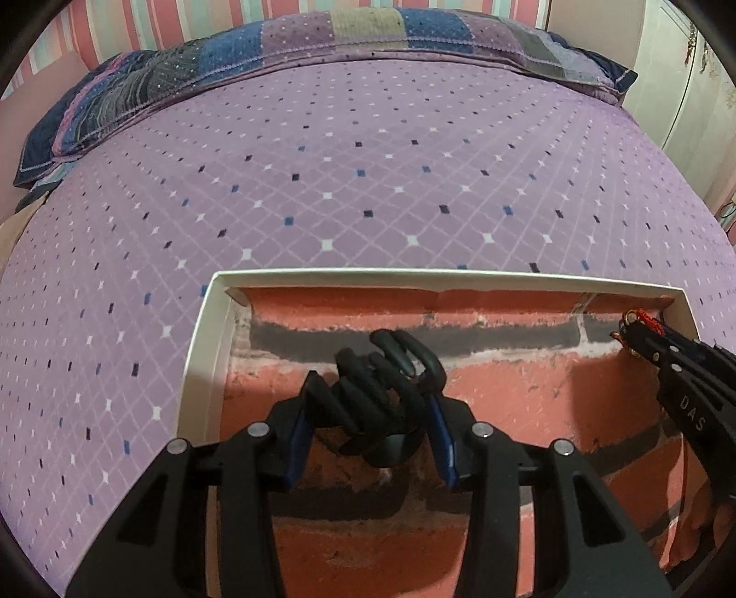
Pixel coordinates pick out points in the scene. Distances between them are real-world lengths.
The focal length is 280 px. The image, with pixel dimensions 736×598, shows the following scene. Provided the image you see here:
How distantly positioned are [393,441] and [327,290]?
0.244 feet

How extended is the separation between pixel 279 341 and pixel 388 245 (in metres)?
0.09

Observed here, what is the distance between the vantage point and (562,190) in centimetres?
20.9

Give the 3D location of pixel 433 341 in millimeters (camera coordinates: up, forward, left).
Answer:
(-20, 141, -32)

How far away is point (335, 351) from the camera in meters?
0.14

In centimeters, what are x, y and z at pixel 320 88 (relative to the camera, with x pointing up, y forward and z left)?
(33.3, 34.4, 7.5)

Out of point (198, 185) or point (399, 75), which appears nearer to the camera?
point (198, 185)

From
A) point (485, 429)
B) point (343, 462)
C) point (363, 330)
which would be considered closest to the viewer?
point (485, 429)

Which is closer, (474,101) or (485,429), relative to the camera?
(485,429)

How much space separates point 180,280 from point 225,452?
14.6 cm

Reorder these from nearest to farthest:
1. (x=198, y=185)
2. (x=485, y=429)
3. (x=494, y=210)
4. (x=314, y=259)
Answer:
1. (x=485, y=429)
2. (x=314, y=259)
3. (x=494, y=210)
4. (x=198, y=185)

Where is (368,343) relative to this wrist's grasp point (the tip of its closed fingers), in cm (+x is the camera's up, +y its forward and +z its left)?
(1.4, 1.0, 0.0)

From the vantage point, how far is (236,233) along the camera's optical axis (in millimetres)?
181

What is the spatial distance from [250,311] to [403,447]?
0.343 ft

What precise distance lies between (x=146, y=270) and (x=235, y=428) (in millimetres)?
148

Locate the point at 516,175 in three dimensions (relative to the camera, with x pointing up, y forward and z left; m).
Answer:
(0.116, 0.215, -0.135)

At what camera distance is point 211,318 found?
4.72 inches

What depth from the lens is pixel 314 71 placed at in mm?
411

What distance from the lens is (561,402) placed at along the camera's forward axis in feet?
0.40

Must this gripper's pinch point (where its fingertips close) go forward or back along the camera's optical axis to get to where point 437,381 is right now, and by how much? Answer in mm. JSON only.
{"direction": "back", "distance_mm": 38}

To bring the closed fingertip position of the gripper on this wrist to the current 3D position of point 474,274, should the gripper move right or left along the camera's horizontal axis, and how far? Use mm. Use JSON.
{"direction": "right", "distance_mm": 48}

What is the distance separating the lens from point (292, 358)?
0.14 metres

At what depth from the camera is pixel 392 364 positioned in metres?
0.09

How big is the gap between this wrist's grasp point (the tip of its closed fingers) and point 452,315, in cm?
5.5

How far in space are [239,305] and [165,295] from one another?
0.07 metres

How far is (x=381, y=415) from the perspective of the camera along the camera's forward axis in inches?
3.31

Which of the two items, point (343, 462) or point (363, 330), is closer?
point (343, 462)
